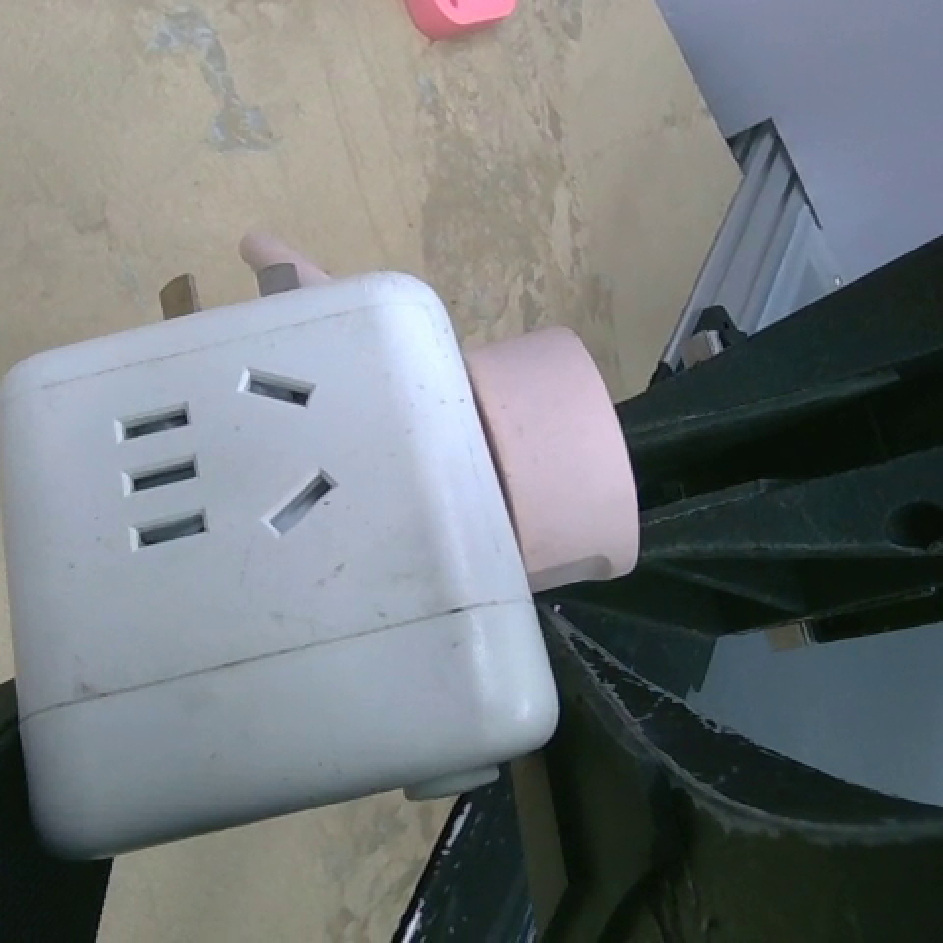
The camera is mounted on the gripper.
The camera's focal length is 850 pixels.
To get the pale pink block at (539, 391) onto the white cube socket, is the required image direction down or up?
down
In the robot's view, is the white cube socket narrower than 10 centimeters?
Yes.
Find the white cube socket in the image. Is the pale pink block at (539, 391) to the right or left of it?
right
